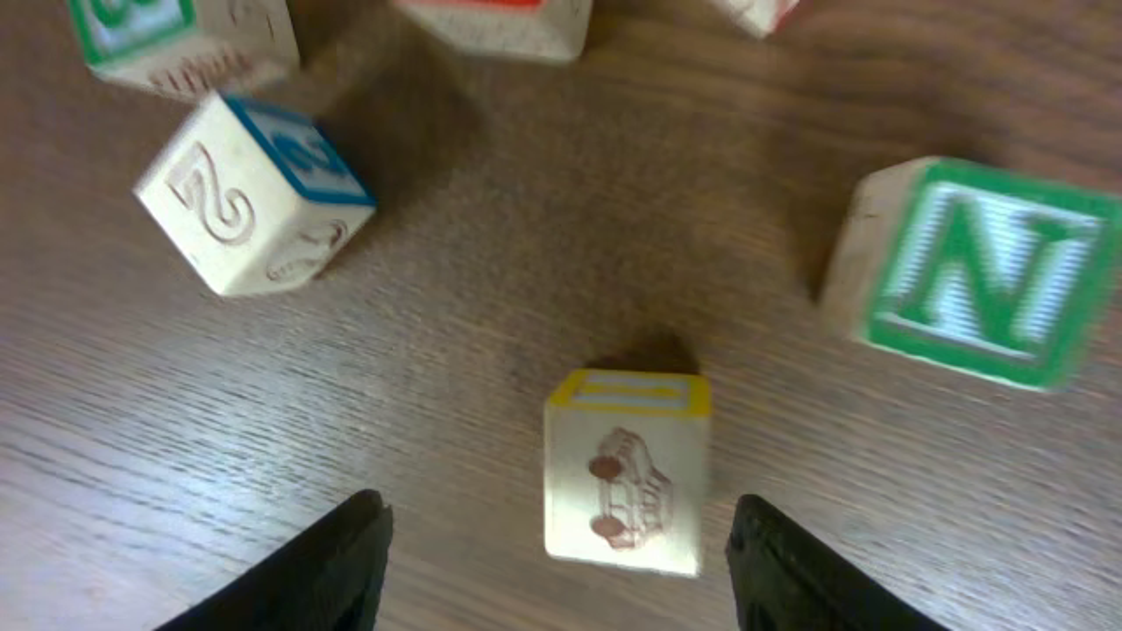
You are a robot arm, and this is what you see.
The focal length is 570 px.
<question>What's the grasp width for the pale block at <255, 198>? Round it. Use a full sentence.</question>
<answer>Edge to edge, the pale block at <255, 198> spans 4 cm.</answer>
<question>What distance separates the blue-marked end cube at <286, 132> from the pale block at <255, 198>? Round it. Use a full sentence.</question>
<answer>A string stretched from the blue-marked end cube at <286, 132> to the pale block at <255, 198> would measure 2 cm.</answer>
